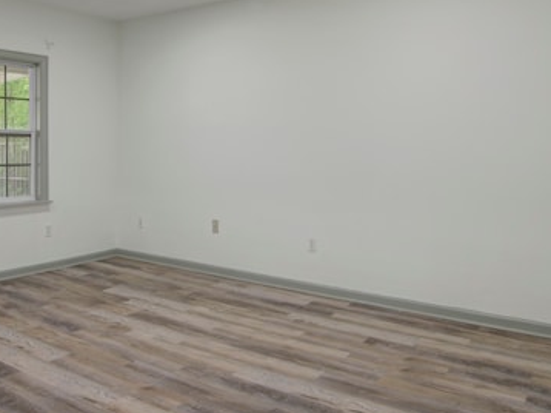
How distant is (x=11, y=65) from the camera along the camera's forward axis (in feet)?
16.9

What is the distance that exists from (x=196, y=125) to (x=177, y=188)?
2.35ft

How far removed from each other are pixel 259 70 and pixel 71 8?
2.16 metres

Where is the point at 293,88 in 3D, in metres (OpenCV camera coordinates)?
(0.16, -1.06, 4.72)

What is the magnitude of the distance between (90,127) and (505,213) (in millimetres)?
4303

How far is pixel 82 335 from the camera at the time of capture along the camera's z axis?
369cm

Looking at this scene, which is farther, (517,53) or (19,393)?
(517,53)

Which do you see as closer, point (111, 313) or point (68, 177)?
point (111, 313)

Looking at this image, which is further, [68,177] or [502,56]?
[68,177]

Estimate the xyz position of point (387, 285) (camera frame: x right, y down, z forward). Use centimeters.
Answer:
(90, 63, 439)

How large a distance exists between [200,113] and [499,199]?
2.96 meters

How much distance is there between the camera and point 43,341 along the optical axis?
356 cm

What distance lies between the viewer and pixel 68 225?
5.73m

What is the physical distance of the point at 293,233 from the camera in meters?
4.86

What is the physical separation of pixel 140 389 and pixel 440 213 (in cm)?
246

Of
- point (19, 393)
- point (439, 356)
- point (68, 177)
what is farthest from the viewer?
point (68, 177)

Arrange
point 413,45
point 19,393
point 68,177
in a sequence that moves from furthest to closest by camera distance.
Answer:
point 68,177
point 413,45
point 19,393

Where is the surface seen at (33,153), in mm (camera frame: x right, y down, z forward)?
(-2499, -553, 5415)

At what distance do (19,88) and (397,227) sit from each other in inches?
156

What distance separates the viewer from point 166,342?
3.58 m

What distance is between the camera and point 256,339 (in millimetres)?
3655

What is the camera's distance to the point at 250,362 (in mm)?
3274

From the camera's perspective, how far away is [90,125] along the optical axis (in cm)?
584
